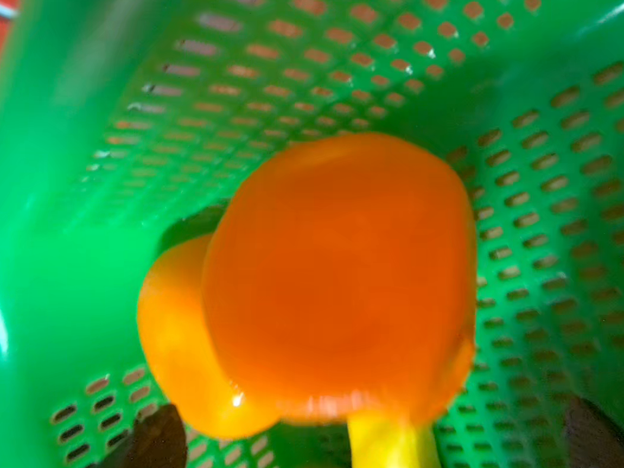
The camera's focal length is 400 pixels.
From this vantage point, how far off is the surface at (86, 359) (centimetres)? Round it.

Around 18 centimeters

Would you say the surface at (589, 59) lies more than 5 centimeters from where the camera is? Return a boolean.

True

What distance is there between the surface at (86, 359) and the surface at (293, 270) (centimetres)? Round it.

Around 13 centimeters

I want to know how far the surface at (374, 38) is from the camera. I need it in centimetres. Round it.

Around 9 centimeters

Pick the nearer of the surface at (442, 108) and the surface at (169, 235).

The surface at (442, 108)

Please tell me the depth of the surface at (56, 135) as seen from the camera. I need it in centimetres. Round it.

Around 10 centimeters

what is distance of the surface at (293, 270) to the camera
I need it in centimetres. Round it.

Around 10 centimeters

